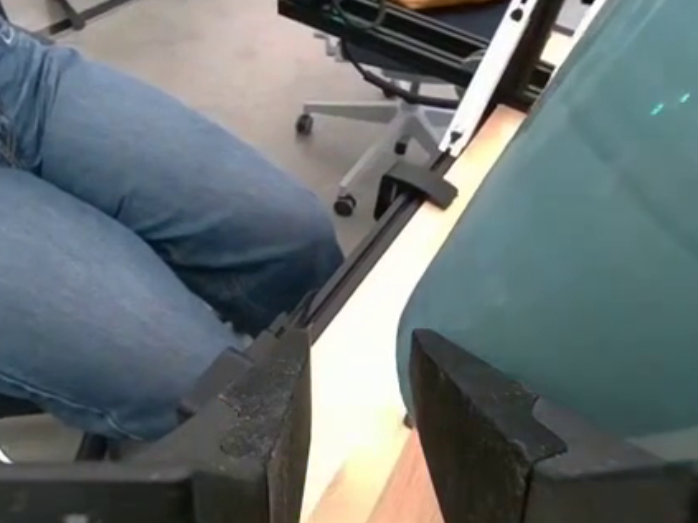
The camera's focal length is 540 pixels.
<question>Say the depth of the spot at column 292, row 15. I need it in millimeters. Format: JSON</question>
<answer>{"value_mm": 563}</answer>
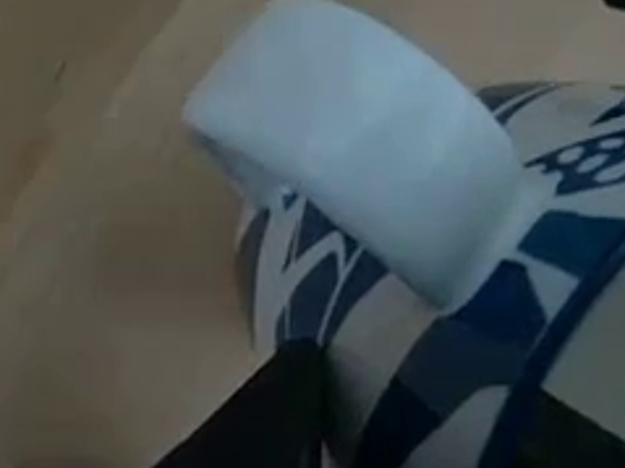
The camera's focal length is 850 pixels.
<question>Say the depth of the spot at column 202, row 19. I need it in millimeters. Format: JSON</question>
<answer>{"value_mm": 175}</answer>
